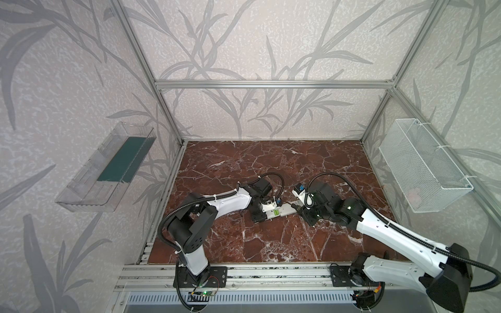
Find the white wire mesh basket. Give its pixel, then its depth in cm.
(427, 177), 65.1 cm
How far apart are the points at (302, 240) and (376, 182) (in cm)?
54.6
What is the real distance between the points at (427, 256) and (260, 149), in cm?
90.9
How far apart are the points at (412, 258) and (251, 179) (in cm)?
75.2
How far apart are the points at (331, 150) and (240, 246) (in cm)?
76.3
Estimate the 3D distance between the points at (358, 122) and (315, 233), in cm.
74.3
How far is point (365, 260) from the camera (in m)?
0.66
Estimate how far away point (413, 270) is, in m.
0.51
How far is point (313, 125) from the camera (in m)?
1.21
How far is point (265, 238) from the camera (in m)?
0.86
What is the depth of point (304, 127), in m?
1.23
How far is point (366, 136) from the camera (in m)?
1.24
